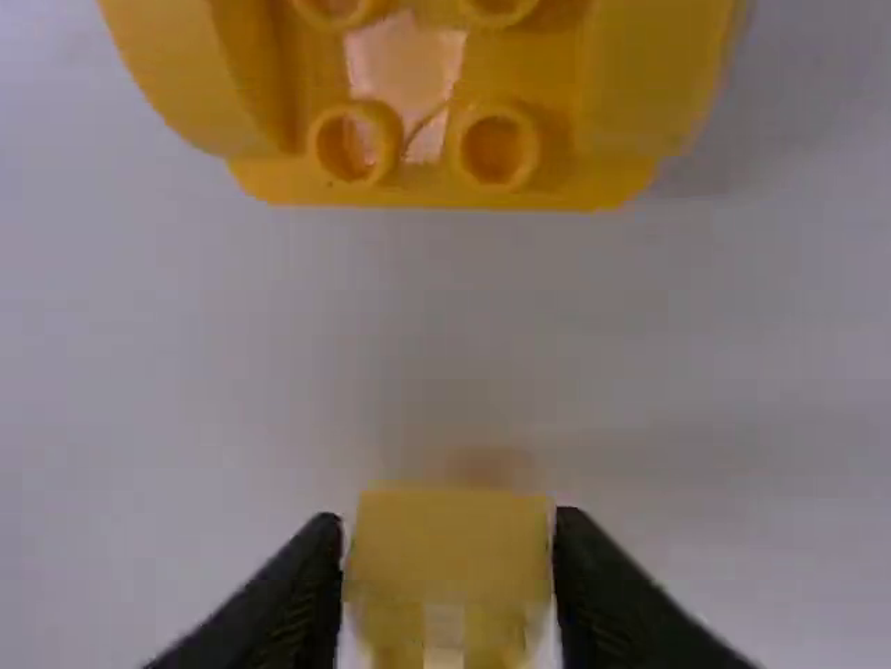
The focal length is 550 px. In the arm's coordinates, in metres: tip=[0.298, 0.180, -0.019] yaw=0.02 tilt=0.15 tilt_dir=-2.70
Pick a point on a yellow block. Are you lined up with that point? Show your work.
Yellow block: pixel (448, 565)
Spot straight below the gripper: (451, 541)
Offset right in the image: about 0.001 m
Offset up in the image: about 0.005 m (as if seen from straight overhead; perspective puts the point's pixel below the landing spot)
Image right, in the arm's axes = (cos(yaw), sin(yaw)) = (cos(0.02), sin(0.02)) = (1.000, 0.020)
Image up, in the arm's axes = (-sin(yaw), cos(yaw)) = (-0.020, 1.000)
Move = offset right * image right + offset up * image up = 0.001 * (1.000, 0.020) + 0.005 * (-0.020, 1.000) = (0.001, 0.005) m
Goal = tip + move = (0.298, 0.180) + (0.001, 0.005) = (0.299, 0.185) m
Length of the move = sqrt(0.001^2 + 0.005^2) = 0.005 m
Lined up (within 0.02 m)? 0.005 < 0.02, so yes
